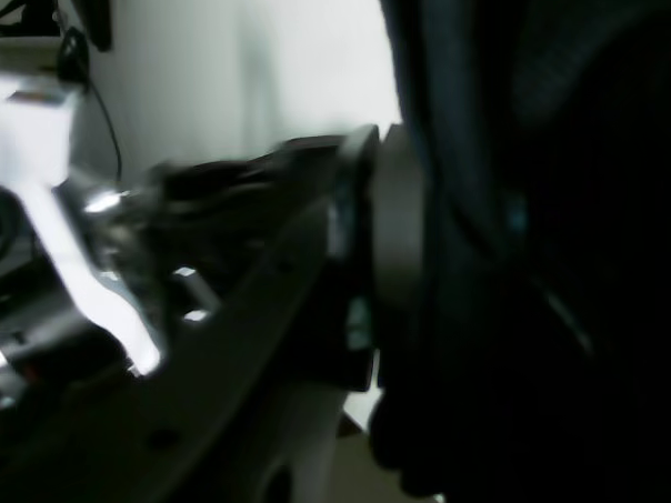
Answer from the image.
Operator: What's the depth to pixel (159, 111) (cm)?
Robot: approximately 59.8cm
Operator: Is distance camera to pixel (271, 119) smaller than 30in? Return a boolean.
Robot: true
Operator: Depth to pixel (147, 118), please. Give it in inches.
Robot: approximately 25.4in
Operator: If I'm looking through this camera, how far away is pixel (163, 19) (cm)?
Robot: approximately 55.7cm
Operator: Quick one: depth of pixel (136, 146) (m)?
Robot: approximately 0.698m
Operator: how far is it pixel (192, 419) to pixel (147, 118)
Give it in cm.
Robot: approximately 62.2cm
